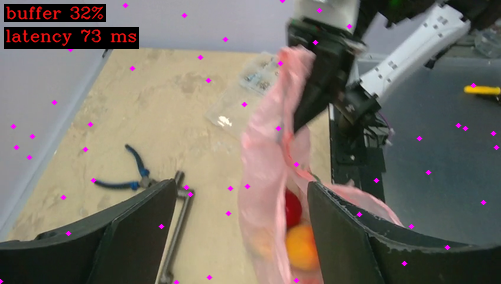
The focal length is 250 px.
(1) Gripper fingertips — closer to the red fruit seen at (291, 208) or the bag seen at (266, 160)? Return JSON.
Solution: {"estimate": "bag"}
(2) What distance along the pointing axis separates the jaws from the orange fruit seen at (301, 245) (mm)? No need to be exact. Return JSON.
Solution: {"estimate_mm": 95}
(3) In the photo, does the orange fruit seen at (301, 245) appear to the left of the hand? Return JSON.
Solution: {"estimate": false}
